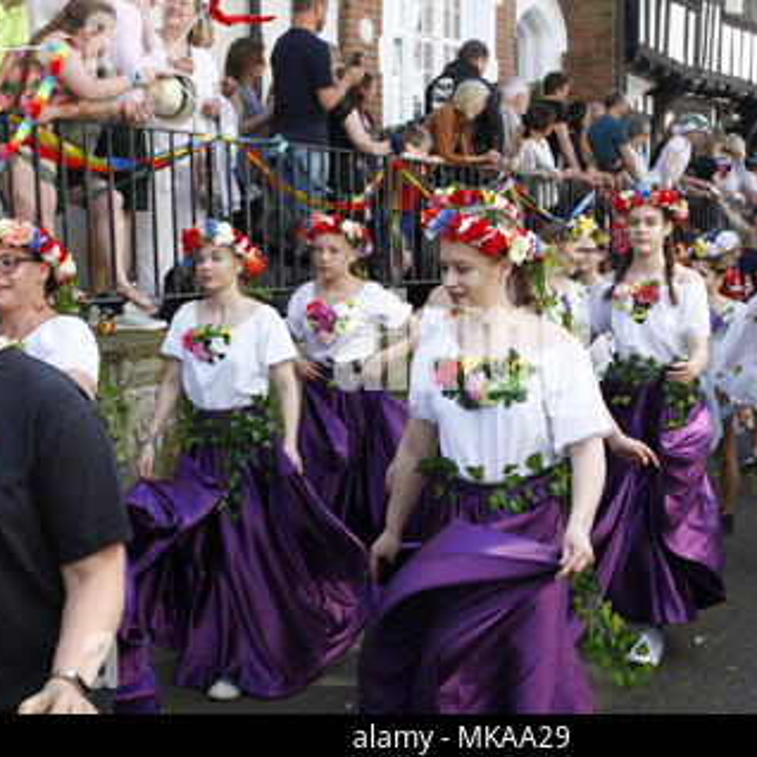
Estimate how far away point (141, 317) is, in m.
7.469
